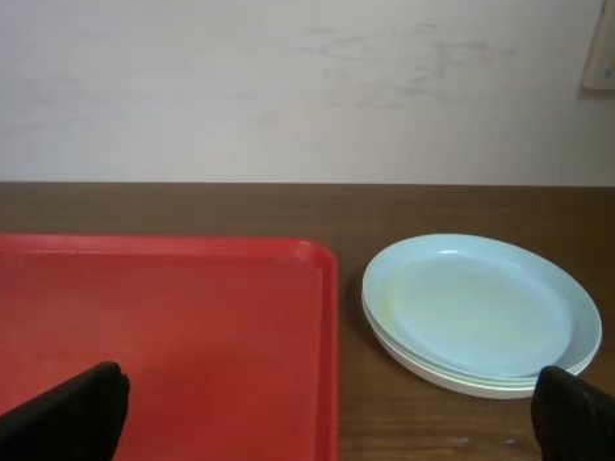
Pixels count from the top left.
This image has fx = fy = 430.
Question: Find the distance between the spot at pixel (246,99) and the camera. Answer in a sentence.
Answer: Relative to the camera, the spot at pixel (246,99) sits at a depth of 57.7 cm.

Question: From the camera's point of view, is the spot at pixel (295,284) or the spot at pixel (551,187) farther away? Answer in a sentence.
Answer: In this photo, of the spot at pixel (551,187) and the spot at pixel (295,284), the more distant one is the spot at pixel (551,187).

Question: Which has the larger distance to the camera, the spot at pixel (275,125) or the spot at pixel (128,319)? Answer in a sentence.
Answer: Of the spot at pixel (275,125) and the spot at pixel (128,319), the camera is farther from the spot at pixel (275,125).

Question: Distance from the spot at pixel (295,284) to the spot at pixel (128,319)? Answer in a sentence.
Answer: A straight line from the spot at pixel (128,319) to the spot at pixel (295,284) would be 15.0 cm long.

